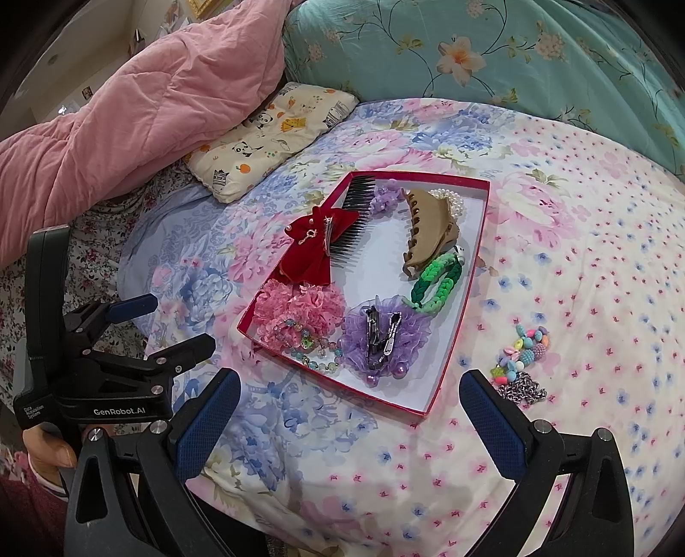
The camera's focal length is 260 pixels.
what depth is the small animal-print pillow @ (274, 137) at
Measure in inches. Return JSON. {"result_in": 22}
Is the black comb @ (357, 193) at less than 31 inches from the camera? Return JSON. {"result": true}
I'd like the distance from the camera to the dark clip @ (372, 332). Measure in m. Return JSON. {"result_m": 0.21}
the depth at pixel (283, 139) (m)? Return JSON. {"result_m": 0.56}
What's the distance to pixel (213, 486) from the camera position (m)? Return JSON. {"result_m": 0.19}
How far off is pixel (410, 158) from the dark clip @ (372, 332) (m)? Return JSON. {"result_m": 0.33}
